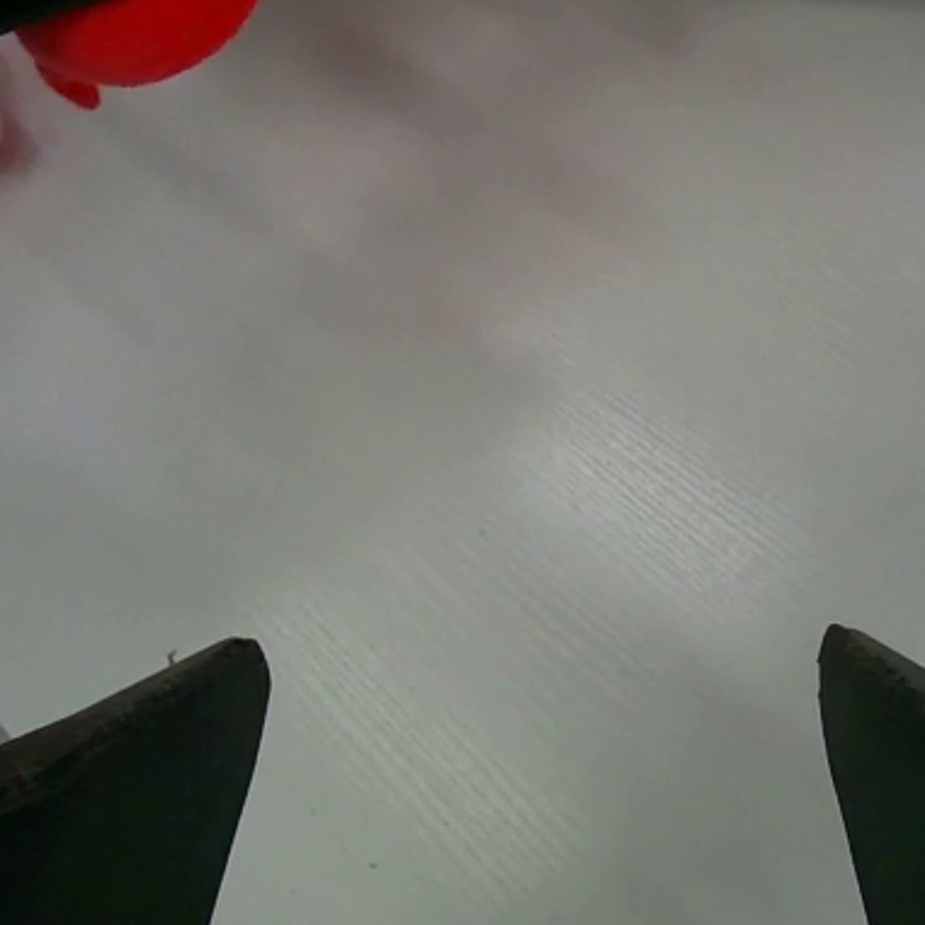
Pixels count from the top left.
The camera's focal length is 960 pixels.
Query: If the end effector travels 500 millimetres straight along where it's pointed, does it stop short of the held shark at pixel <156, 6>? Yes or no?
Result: No
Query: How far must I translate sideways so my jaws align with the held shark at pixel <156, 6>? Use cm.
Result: 11.9 to the left
